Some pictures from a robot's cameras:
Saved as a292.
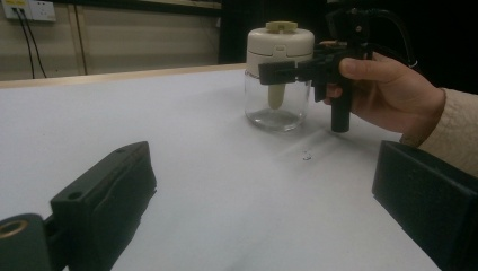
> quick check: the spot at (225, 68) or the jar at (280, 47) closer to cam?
the jar at (280, 47)
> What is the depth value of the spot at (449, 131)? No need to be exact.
253mm
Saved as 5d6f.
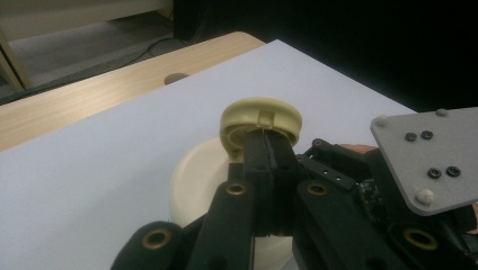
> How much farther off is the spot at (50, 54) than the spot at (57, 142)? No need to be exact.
1173mm
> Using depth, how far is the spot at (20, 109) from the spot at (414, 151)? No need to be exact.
413mm
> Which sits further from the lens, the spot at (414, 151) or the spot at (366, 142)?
the spot at (366, 142)
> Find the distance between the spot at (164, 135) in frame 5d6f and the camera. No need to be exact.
290mm
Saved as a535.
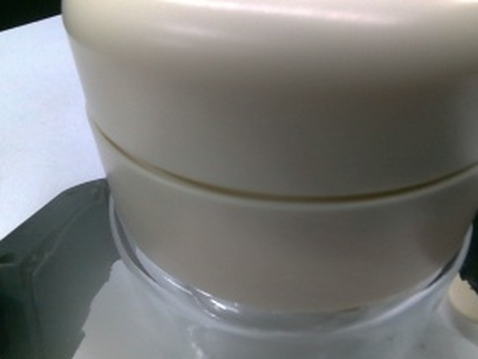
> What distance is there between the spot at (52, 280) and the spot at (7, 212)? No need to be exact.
143mm
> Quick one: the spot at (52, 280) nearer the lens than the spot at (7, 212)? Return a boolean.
true
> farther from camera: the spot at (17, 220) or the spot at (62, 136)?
the spot at (62, 136)
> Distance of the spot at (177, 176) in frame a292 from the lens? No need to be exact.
227mm
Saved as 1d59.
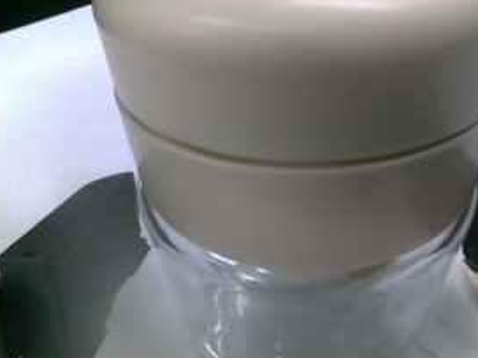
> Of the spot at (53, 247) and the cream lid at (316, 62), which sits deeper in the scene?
the spot at (53, 247)
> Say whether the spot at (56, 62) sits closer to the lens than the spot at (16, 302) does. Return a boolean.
false
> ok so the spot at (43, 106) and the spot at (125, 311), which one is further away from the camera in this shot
the spot at (43, 106)
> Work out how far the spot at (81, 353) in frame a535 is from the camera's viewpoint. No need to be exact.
127mm
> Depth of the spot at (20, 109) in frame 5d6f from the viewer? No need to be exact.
311mm
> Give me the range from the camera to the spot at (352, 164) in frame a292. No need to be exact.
294mm
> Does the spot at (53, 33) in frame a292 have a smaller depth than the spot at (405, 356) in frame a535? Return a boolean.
false
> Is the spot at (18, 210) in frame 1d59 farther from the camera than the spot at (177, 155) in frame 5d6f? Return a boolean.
false
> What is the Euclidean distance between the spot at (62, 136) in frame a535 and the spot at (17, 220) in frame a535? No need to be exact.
68mm
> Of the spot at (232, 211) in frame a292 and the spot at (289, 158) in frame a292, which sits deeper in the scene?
the spot at (289, 158) in frame a292
